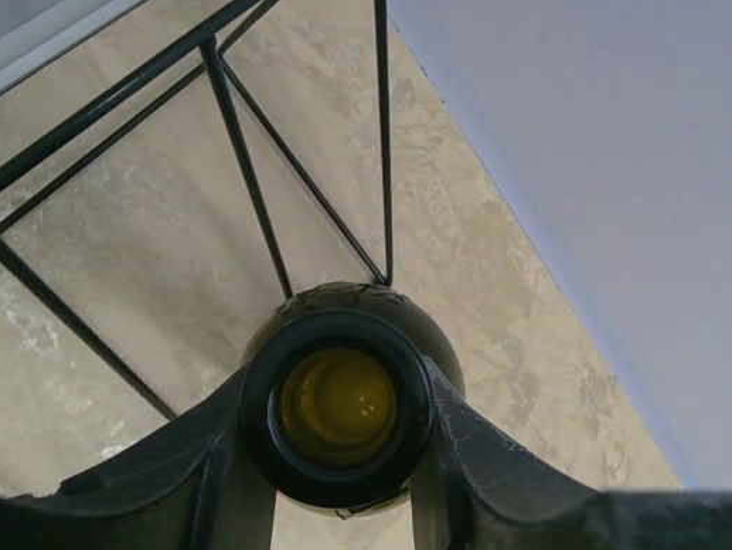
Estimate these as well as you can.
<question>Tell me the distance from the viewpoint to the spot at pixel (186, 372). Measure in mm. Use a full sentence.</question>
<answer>Relative to the camera, the spot at pixel (186, 372) sits at a depth of 392 millimetres.</answer>
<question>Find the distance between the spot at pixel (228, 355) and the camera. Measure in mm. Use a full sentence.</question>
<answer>The spot at pixel (228, 355) is at a depth of 406 millimetres.</answer>
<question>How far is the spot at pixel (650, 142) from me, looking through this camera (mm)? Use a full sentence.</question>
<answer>By my estimate, the spot at pixel (650, 142) is 409 millimetres from the camera.</answer>
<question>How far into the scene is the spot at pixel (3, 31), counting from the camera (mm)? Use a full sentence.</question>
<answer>In this image, the depth of the spot at pixel (3, 31) is roughly 348 millimetres.</answer>
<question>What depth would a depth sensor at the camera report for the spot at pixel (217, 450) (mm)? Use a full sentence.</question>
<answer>Relative to the camera, the spot at pixel (217, 450) sits at a depth of 86 millimetres.</answer>
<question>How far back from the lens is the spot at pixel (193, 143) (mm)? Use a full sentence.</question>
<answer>The depth of the spot at pixel (193, 143) is 390 millimetres.</answer>
